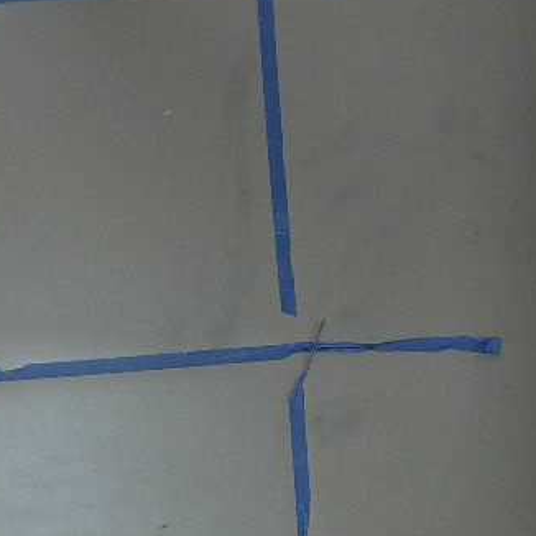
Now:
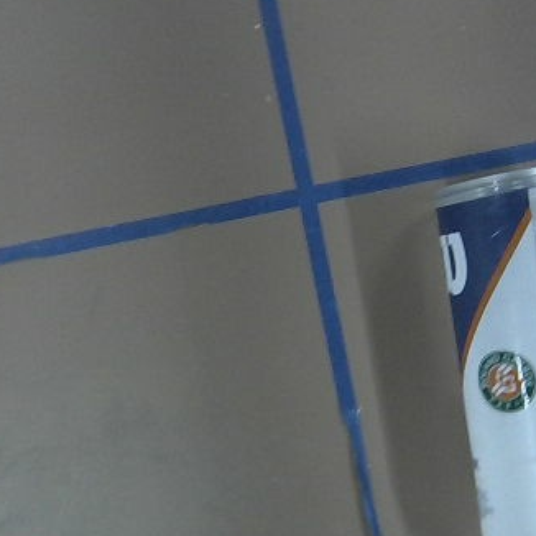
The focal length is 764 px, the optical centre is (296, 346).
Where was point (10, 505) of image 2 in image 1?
[349, 181]
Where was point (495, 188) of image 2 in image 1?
out of view
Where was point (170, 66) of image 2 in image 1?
out of view
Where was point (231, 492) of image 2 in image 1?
[535, 196]
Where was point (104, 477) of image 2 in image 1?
[431, 168]
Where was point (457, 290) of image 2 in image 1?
out of view
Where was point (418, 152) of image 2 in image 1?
out of view
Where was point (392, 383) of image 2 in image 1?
out of view
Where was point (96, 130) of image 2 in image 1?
out of view
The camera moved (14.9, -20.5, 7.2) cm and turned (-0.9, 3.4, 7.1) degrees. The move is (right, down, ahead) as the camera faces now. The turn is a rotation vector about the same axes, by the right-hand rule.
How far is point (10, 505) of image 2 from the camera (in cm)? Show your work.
In image 1: (349, 181)
Lens distortion: small
With the camera's turn undone = (349, 181) rotated by (0.9, -3.4, -7.1) degrees = (282, 166)
Shift in y = 166 - 505 = -339 px
Pixels from centre = 166 - 346 = -180 px
Depth = (focal length × move down - pixels from centre × move ahead) / shift = (764 × (-20.5) - (-180) × 7.2) / (-339) = (-15662 - (-1296)) / (-339) = -14366 / (-339) = 42.4 cm
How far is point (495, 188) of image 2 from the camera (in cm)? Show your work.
In image 1: out of view, so can't triangulate
Depth by eye ≈ 36.0 cm
